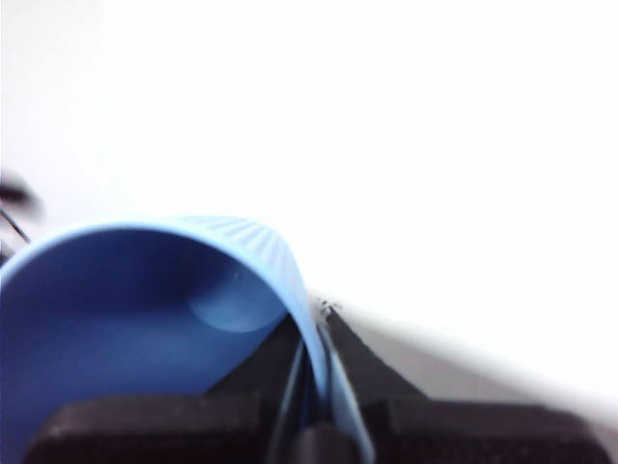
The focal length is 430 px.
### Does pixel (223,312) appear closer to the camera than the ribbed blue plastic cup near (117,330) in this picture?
No.

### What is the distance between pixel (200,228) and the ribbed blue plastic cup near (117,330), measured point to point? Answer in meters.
0.076 m.

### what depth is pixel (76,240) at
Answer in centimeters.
12.0 cm.

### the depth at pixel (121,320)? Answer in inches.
6.1 in.

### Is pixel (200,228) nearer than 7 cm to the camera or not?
No.

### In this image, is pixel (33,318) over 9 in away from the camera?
No.

